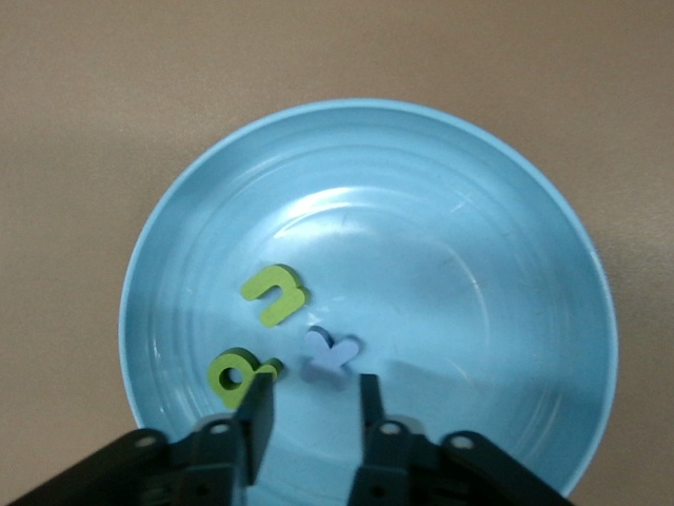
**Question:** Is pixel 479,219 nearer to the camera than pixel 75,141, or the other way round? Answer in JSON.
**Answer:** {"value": "pixel 479,219"}

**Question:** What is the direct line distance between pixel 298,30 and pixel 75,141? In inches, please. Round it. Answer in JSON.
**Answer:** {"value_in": 5}

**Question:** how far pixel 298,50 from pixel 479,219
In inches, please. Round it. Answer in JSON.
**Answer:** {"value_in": 4}

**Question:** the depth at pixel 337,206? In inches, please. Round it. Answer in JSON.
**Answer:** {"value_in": 7}

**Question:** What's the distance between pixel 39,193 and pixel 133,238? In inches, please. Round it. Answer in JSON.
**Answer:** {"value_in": 2}

